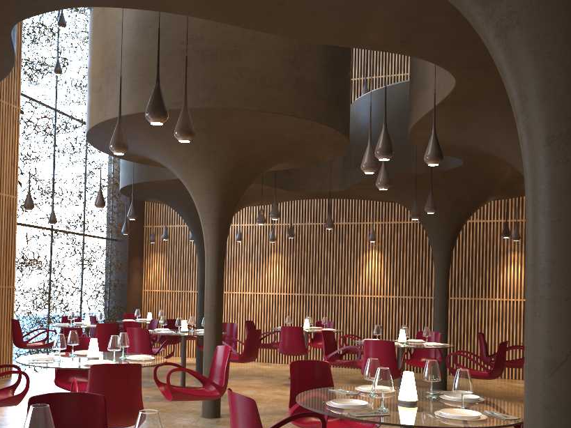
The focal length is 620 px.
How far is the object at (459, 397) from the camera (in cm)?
483.8
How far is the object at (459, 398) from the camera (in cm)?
483.8
